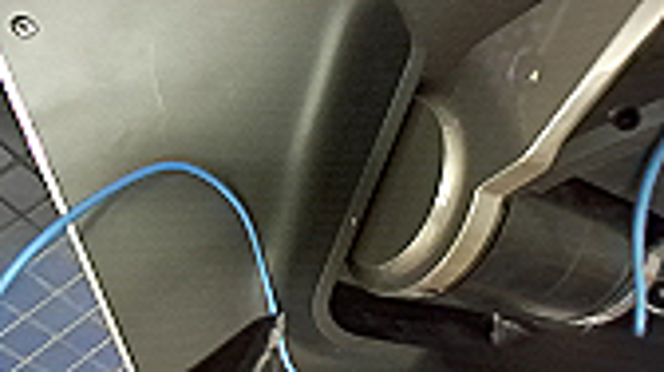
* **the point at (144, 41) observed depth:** 17.9 cm.
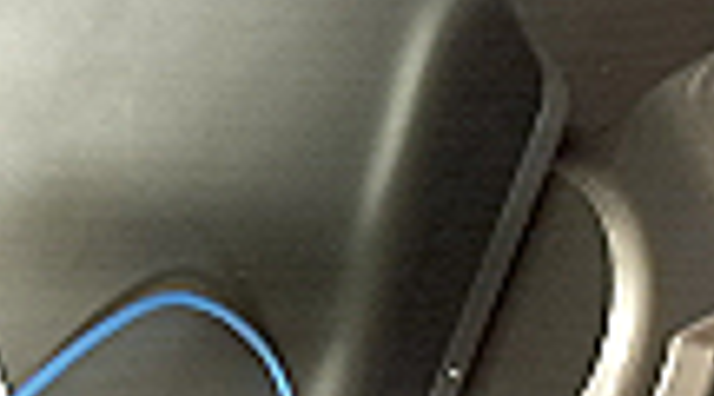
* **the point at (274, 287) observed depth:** 21.2 cm.
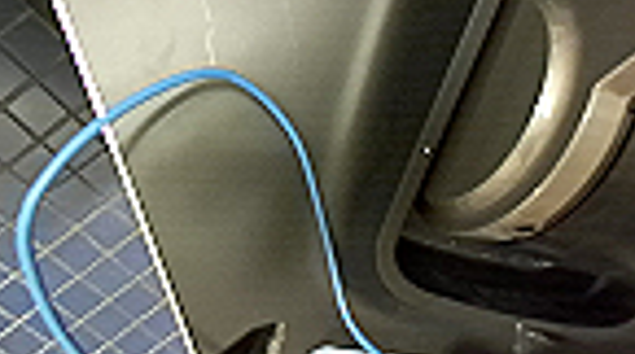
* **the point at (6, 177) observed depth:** 48.5 cm.
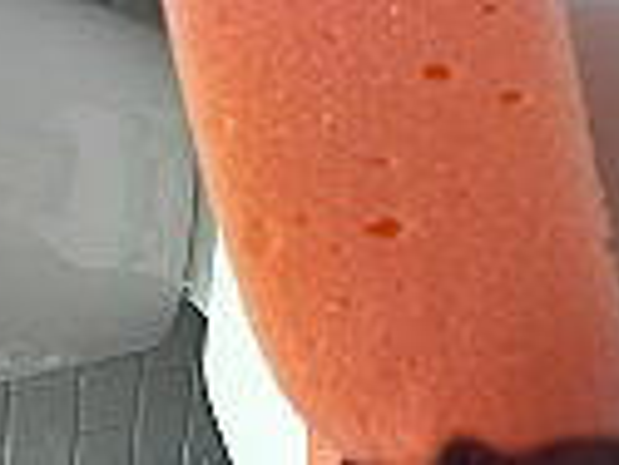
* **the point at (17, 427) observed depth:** 58.0 cm.
